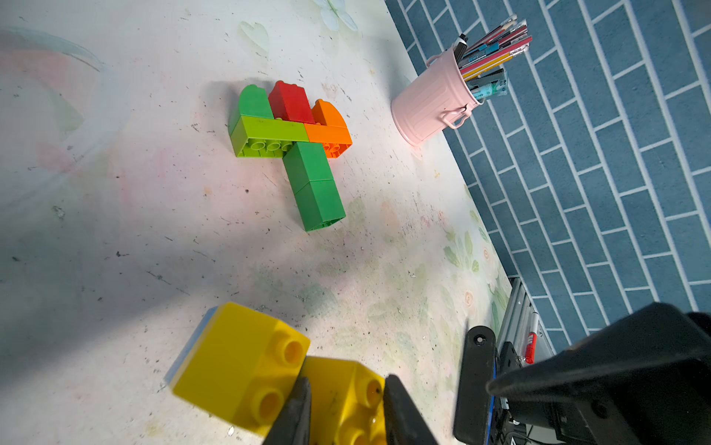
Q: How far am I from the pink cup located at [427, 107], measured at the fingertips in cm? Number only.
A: 41.1
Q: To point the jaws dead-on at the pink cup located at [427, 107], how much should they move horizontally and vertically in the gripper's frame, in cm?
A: right by 12.8; up by 8.4
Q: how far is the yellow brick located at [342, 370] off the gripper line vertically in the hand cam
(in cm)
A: up by 1.1
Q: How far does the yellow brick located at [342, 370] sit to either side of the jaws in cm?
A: left by 0.2
